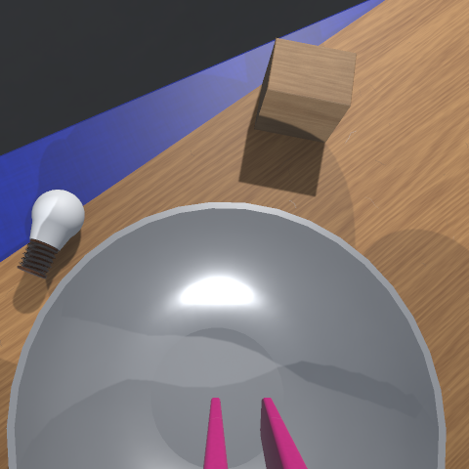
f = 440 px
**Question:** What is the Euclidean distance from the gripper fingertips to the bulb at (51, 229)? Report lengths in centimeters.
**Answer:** 16.3

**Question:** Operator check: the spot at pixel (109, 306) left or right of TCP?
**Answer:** left

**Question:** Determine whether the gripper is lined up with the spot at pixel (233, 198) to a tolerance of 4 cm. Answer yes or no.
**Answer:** yes

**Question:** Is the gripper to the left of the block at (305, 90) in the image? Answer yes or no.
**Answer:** yes

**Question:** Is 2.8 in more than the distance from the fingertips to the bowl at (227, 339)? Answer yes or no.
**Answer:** no

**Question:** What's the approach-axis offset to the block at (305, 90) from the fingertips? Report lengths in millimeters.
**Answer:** 162

